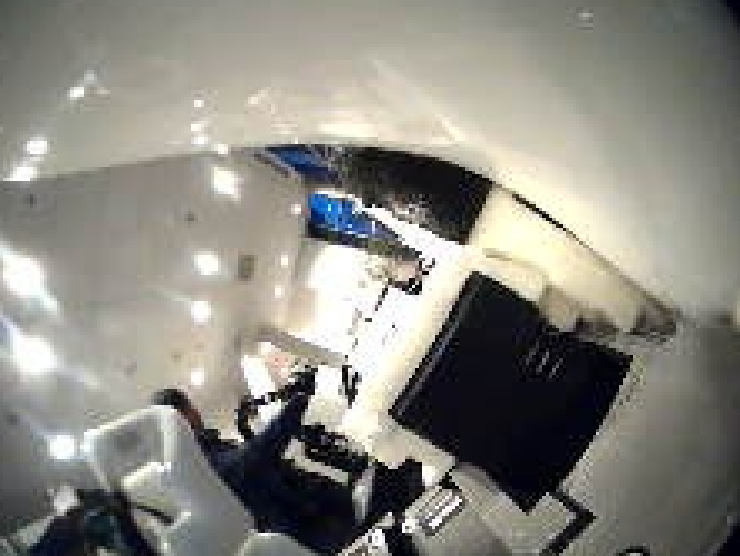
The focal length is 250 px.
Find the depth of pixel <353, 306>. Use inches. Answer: 246.0 inches, roughly.
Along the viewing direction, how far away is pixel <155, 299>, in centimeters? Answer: 295.5 centimeters, roughly.
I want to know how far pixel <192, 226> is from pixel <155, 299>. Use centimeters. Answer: Close to 126.7 centimeters.
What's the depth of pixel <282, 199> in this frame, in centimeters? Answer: It's about 540.6 centimeters away.
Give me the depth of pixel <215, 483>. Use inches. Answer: I'd say 10.4 inches.
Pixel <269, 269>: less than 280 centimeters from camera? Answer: nope
